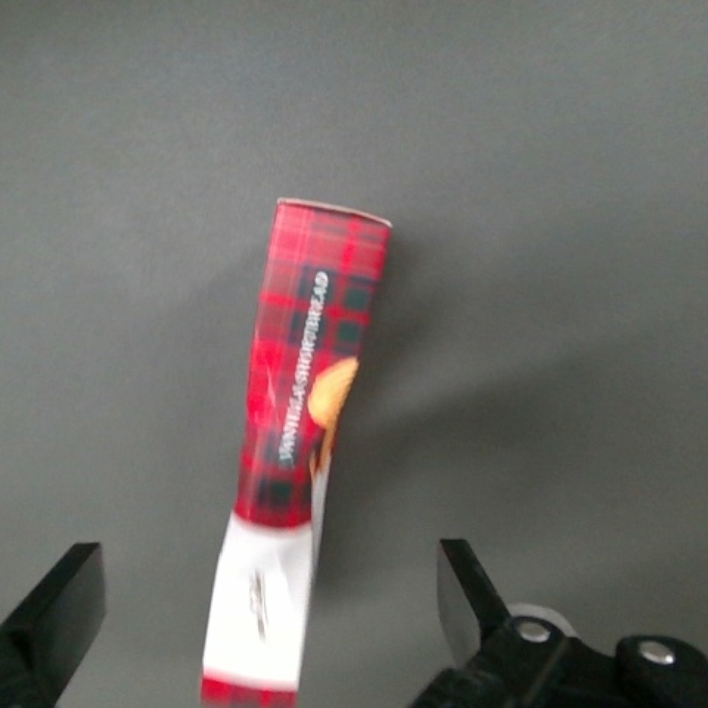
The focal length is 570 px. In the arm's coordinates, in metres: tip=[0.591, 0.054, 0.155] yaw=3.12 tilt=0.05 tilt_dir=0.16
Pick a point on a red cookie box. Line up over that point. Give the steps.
Red cookie box: pixel (313, 370)
Spot straight below the gripper: (284, 474)
Error right in the picture: about 0.011 m
Error up in the picture: about 0.039 m
Picture right, in the arm's axes = (cos(yaw), sin(yaw)) = (cos(3.12), sin(3.12)) = (-1.000, 0.022)
Picture up, in the arm's axes = (-sin(yaw), cos(yaw)) = (-0.022, -1.000)
Move = error right * picture right + error up * picture up = 0.011 * (-1.000, 0.022) + 0.039 * (-0.022, -1.000) = (-0.012, -0.039) m
Goal = tip + move = (0.591, 0.054) + (-0.012, -0.039) = (0.579, 0.015) m
Distance to move = sqrt((-0.012)^2 + (-0.039)^2) = 0.041 m
Lined up before the move (within 0.02 m)? 0.041 >= 0.02, so no
